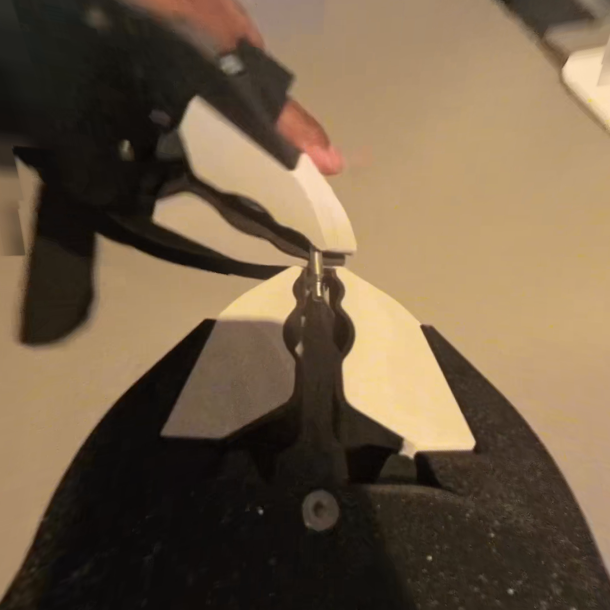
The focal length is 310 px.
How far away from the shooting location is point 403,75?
263 millimetres

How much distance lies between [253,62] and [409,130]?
0.565ft

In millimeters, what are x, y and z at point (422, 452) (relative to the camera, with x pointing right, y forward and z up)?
(23, 61, -28)

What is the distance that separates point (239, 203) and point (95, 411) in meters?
0.123

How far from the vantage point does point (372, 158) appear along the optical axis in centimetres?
22.7

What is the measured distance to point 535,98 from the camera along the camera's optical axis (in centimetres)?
26.2

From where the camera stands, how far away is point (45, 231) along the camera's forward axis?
19.3 cm

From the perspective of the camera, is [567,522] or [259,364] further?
[259,364]

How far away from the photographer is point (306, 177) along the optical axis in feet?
0.400

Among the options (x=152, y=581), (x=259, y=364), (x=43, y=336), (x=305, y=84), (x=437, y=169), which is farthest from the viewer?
(x=305, y=84)

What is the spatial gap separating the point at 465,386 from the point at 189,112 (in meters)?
0.119

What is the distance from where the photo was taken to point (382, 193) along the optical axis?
21.5 centimetres

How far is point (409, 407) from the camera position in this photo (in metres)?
0.069

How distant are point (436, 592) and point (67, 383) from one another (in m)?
0.183

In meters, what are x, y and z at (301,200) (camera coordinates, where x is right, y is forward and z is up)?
(-0.001, 0.127, 0.043)

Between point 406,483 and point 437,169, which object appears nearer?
point 406,483

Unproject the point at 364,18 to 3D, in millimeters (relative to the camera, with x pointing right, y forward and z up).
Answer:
(59, 289, 279)

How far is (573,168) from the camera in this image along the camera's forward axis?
234mm

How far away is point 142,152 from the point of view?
0.122 metres

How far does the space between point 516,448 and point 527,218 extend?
0.697 feet

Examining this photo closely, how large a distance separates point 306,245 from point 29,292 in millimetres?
156

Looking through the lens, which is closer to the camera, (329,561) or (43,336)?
(329,561)

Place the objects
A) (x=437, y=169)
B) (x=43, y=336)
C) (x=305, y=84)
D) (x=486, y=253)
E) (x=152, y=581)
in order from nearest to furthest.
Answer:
(x=152, y=581) → (x=43, y=336) → (x=486, y=253) → (x=437, y=169) → (x=305, y=84)
